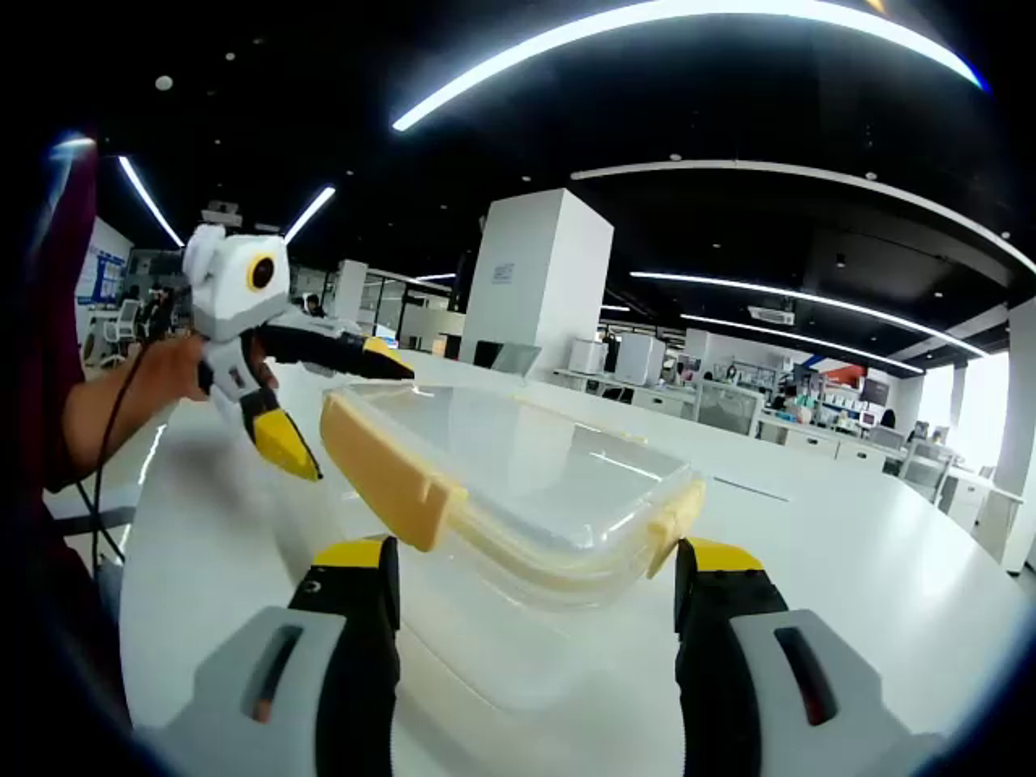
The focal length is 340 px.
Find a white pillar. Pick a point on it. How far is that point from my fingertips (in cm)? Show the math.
Where the fingertips would meet: at (566, 534), depth ≈ 12.8 cm
White pillar: at (538, 284), depth ≈ 326.6 cm
Ahead = object depth - fingertip depth = 326.6 - 12.8 = 313.8 cm
Right of the fingertips ≈ -0.9 cm
Down from the fingertips ≈ -114.1 cm
Straight-line distance = √(ahead² + right² + down²) = √(313.8² + (-0.9)² + (-114.1)²) = 333.9 cm
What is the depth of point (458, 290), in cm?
413.3
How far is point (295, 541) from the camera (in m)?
0.149
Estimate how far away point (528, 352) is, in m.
2.042
